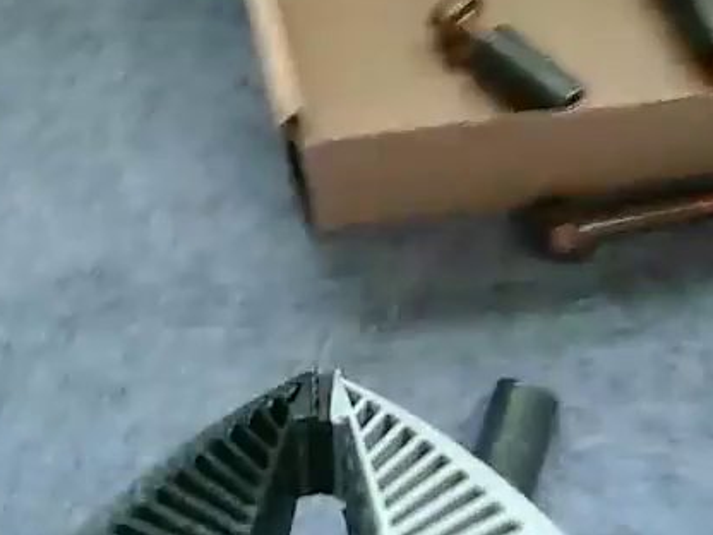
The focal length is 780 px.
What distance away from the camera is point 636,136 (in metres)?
0.20

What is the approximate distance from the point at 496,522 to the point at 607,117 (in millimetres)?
133

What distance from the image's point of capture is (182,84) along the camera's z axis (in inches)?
9.61

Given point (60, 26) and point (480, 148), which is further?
point (60, 26)

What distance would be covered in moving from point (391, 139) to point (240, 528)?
4.61 inches

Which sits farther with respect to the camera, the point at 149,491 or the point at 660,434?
the point at 660,434

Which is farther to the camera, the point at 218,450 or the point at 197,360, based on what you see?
the point at 197,360

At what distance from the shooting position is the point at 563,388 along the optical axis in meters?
0.21

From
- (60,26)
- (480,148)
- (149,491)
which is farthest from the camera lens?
(60,26)

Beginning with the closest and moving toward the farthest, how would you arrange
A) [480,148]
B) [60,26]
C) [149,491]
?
[149,491] → [480,148] → [60,26]

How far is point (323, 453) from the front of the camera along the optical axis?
0.376 ft

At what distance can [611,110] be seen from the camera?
0.19 m

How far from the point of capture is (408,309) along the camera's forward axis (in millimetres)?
218

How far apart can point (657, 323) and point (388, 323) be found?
74 mm

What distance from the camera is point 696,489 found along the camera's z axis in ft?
0.66

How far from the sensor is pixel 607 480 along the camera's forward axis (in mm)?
201

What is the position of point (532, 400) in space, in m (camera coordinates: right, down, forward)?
(0.044, 0.034, 0.197)

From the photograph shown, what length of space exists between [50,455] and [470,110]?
0.507 ft

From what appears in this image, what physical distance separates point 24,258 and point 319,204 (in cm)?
8.7

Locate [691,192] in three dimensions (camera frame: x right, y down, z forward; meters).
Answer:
(0.097, -0.022, 0.228)

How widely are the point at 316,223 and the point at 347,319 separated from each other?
2.9 cm

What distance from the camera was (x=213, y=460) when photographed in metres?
0.10

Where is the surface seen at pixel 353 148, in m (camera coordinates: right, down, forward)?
(-0.001, -0.029, 0.189)
